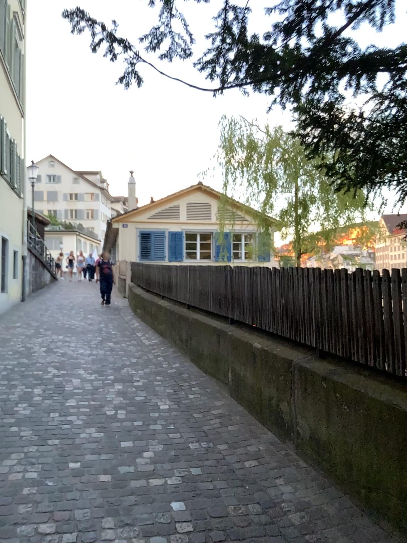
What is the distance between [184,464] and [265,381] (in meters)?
1.07

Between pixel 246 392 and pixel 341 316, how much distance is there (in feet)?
5.41

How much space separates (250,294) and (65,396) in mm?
2054

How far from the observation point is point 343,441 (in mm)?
2752

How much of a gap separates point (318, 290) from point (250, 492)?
141 cm

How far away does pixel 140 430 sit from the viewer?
12.1 feet

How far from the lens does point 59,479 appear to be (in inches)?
112

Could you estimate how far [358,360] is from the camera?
2809mm

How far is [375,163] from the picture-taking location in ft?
7.75

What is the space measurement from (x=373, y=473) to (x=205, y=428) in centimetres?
160

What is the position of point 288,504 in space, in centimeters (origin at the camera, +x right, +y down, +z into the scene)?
(50, 141, 267)

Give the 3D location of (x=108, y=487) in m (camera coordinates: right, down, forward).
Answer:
(-0.58, 1.36, 2.78)

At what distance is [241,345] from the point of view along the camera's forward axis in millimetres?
4484

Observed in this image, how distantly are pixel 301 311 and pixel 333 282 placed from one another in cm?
51

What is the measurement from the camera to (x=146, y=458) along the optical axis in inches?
126

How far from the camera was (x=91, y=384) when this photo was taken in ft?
15.9

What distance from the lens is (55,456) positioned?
124 inches

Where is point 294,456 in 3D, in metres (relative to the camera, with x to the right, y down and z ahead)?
(0.66, 1.37, 3.25)
